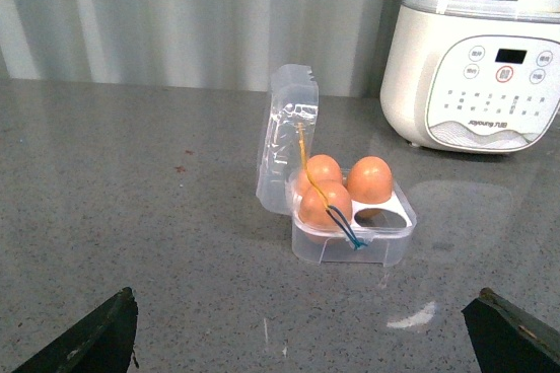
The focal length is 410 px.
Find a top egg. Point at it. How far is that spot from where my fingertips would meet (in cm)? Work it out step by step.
Where the fingertips would meet: pixel (300, 303), depth ≈ 10.2 cm
Top egg: pixel (370, 181), depth ≈ 34.5 cm
Ahead = object depth - fingertip depth = 34.5 - 10.2 = 24.3 cm
Right of the fingertips ≈ 8.1 cm
Down from the fingertips ≈ -5.2 cm
Total distance = sqrt(ahead^2 + right^2 + down^2) = sqrt(24.3^2 + 8.1^2 + (-5.2)^2) = 26.1 cm
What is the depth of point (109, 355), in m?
0.084
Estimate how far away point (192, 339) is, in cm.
25.9
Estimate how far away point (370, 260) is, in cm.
33.0
